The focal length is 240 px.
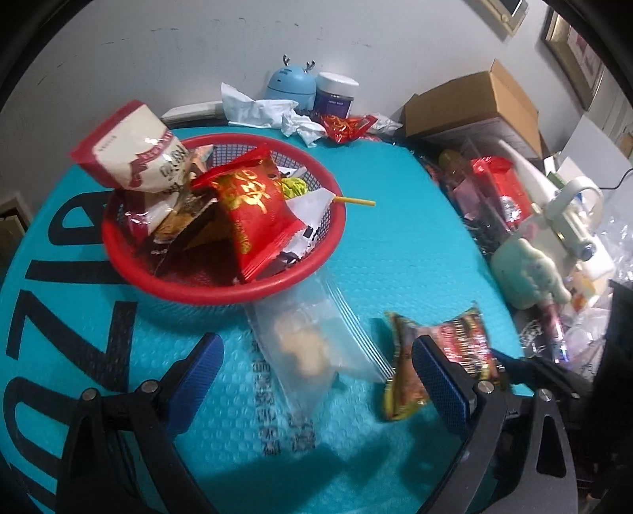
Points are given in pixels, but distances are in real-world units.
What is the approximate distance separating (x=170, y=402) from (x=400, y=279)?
0.202m

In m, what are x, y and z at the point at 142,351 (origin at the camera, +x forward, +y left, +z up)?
(0.129, 0.119, -0.058)

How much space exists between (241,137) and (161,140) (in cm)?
10.1

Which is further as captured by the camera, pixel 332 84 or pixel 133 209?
pixel 332 84

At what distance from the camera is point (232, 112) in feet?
0.997

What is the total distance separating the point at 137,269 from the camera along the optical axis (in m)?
0.104

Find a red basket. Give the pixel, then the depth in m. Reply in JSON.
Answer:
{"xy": [130, 273], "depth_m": 0.101}

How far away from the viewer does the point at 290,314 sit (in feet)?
0.446

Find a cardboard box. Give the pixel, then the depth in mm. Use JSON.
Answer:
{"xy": [474, 102], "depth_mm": 261}

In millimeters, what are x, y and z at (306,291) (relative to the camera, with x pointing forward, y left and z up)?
(145, 6, -15)

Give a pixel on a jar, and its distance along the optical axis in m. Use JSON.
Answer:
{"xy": [336, 95], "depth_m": 0.335}

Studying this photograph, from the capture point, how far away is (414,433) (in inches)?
5.42

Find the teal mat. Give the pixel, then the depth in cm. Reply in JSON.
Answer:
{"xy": [395, 221], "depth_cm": 26.1}

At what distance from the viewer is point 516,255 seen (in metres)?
0.205

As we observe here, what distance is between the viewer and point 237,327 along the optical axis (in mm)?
160

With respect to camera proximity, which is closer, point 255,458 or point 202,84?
point 255,458

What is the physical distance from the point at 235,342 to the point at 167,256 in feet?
0.238

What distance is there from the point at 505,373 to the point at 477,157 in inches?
13.74

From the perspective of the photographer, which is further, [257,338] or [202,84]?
[202,84]

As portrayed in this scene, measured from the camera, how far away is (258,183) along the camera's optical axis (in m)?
0.120

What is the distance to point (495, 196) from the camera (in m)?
0.287

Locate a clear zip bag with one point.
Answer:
(312, 340)

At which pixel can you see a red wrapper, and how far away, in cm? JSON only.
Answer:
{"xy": [344, 126], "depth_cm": 33.1}
